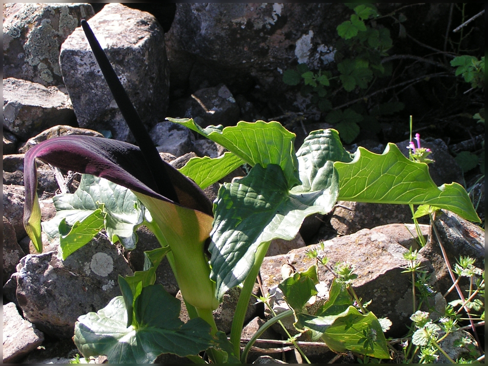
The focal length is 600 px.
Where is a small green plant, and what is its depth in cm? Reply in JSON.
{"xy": [225, 223], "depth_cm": 52.2}
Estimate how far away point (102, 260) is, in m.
0.706
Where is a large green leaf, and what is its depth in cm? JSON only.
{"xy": [272, 207], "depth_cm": 53.9}
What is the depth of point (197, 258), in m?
0.572
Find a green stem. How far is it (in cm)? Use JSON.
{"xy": [246, 298], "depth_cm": 59.7}
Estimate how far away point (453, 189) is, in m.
0.542
